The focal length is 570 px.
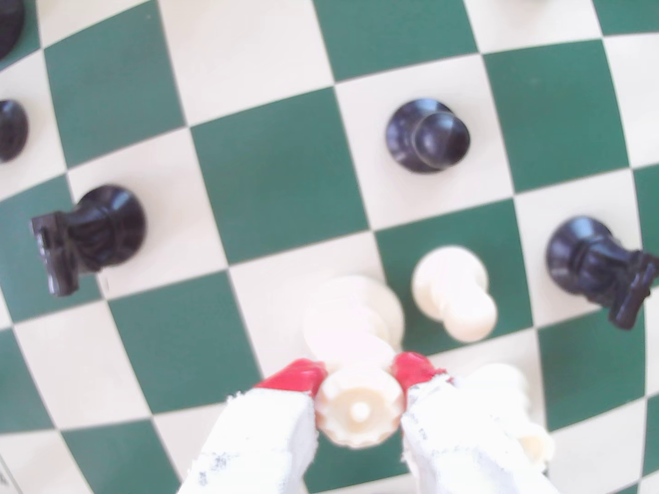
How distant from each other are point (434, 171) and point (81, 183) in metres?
0.092

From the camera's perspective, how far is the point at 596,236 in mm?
130

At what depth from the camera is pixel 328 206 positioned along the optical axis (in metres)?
0.140

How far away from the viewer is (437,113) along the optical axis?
0.357ft

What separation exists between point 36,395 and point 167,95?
0.103m

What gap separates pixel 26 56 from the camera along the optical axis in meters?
0.130

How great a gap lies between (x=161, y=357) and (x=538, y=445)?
102mm

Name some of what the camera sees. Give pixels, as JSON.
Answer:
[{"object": "white queen", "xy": [356, 410]}]

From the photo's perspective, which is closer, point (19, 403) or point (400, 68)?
point (400, 68)

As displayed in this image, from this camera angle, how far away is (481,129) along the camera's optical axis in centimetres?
13.5

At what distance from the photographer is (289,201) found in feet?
0.458

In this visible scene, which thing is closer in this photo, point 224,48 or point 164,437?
point 224,48

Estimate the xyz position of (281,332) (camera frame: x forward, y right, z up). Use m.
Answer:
(0.147, -0.013, -0.022)

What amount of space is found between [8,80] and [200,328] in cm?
9.4

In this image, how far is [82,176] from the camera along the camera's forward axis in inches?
5.44

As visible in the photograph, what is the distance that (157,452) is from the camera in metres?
0.156

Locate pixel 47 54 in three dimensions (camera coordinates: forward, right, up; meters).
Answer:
(0.130, -0.079, 0.055)
